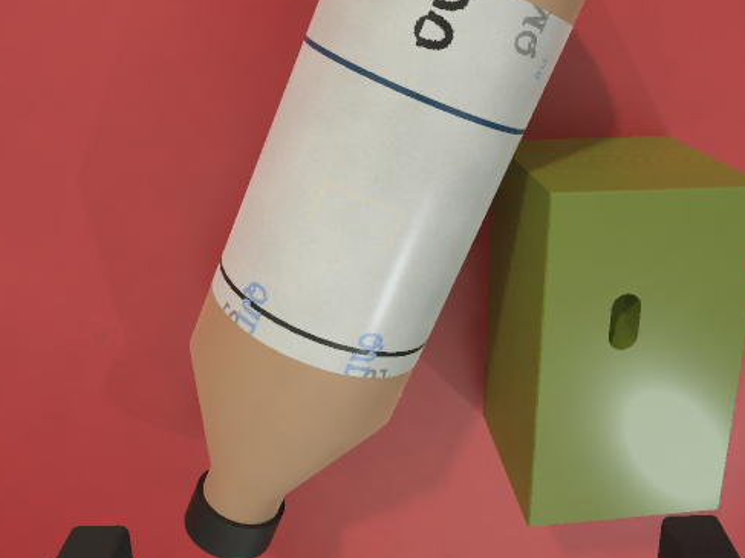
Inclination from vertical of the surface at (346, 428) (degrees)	64°
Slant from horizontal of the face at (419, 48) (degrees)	14°
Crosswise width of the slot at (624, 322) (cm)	0.9 centimetres
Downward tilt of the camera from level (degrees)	66°
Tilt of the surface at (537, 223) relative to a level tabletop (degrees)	90°
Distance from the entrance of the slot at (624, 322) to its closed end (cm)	0.9 centimetres
